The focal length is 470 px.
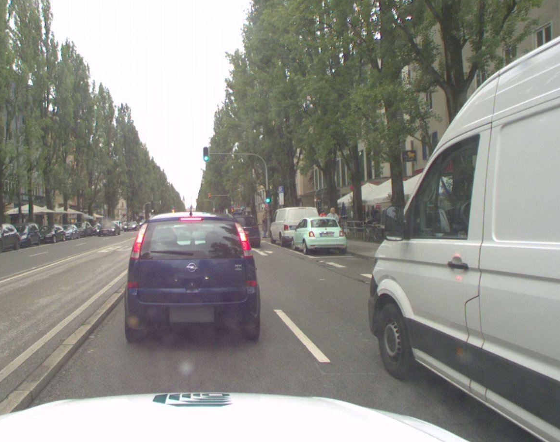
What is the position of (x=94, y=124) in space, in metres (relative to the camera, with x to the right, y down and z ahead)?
(-27.22, -13.89, 64.29)

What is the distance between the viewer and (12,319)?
6.16 metres

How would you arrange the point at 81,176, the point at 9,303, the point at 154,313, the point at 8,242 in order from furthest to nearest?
1. the point at 81,176
2. the point at 8,242
3. the point at 9,303
4. the point at 154,313

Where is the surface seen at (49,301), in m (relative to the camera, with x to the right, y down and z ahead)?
(-4.08, 1.41, 7.69)

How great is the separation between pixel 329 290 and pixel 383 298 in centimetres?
469

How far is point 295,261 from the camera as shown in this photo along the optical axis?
52.8 feet

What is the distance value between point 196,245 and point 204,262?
460 mm

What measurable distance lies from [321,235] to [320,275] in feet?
22.1

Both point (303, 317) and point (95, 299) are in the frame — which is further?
point (95, 299)

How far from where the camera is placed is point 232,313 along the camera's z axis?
5410 mm

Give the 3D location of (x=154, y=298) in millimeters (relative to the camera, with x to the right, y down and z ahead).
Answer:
(-1467, 896, 5269)

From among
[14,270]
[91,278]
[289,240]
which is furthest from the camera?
[289,240]

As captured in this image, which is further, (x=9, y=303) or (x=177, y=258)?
(x=9, y=303)

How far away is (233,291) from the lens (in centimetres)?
552

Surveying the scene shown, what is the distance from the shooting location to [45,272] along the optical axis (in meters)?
12.0

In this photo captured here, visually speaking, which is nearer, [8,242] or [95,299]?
[95,299]

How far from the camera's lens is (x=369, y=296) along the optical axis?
17.7 ft

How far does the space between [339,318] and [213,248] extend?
97.7 inches

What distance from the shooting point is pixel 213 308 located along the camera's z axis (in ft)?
17.7

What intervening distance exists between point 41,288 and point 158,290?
5.10 meters

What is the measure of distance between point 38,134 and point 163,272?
45.7 metres

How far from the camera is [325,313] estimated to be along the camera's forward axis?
7.55 metres

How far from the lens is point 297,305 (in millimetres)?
8184
